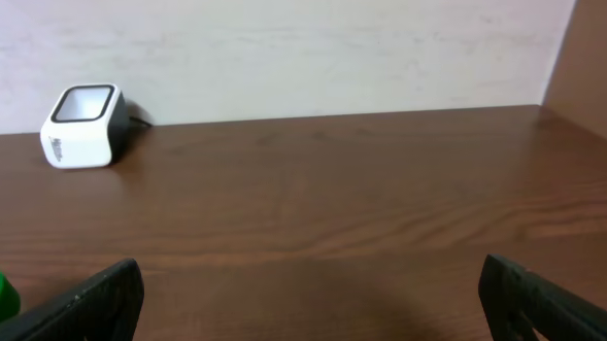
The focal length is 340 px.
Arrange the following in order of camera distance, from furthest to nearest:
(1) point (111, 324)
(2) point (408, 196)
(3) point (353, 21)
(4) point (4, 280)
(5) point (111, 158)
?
(3) point (353, 21), (5) point (111, 158), (2) point (408, 196), (4) point (4, 280), (1) point (111, 324)

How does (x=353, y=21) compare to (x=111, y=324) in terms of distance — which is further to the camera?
(x=353, y=21)

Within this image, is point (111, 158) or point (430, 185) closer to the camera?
point (430, 185)

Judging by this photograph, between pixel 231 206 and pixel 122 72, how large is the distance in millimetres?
332

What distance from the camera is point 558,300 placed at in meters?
0.067

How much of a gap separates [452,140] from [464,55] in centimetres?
17.8

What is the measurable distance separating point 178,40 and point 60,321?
540 mm

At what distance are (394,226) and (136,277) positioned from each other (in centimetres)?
30.2

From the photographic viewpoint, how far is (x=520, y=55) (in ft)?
1.956

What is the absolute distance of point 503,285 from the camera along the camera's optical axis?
84 mm

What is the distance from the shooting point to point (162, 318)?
270mm

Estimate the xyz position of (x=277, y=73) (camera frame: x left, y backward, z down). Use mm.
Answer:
(44, -571, -166)

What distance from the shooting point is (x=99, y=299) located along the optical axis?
0.077 meters

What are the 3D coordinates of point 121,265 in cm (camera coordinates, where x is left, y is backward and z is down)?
(4.8, -8.9, 2.5)

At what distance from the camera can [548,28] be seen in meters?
0.576

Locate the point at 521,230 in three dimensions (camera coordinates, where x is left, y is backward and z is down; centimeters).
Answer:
(-22.9, -34.6, 6.3)

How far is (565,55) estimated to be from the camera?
58.7 centimetres

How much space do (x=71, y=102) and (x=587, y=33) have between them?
2.698 feet

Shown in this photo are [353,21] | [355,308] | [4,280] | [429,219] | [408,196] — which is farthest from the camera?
[353,21]

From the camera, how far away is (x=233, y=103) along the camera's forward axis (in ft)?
1.935

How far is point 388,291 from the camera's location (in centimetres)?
28.6

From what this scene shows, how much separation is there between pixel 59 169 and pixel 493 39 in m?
0.726

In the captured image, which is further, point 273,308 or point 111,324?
point 273,308
